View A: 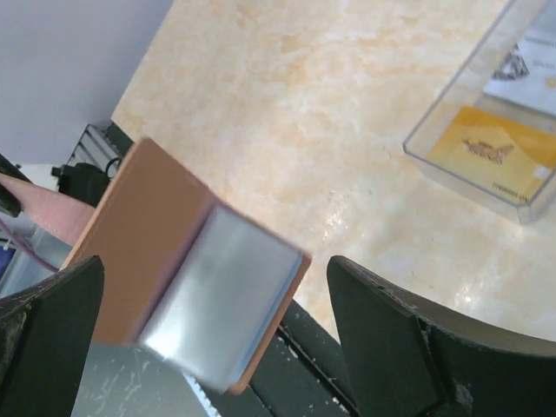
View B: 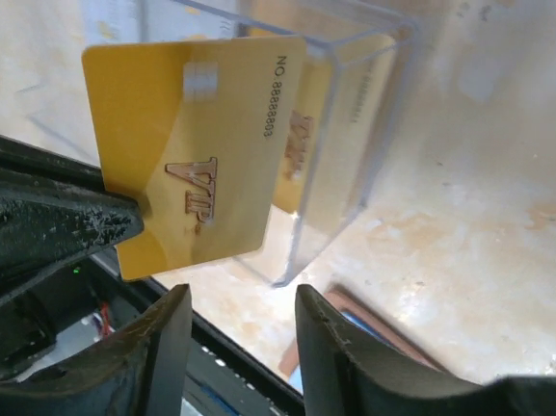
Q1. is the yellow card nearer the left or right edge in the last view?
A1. left

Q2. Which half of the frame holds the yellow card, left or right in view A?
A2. right

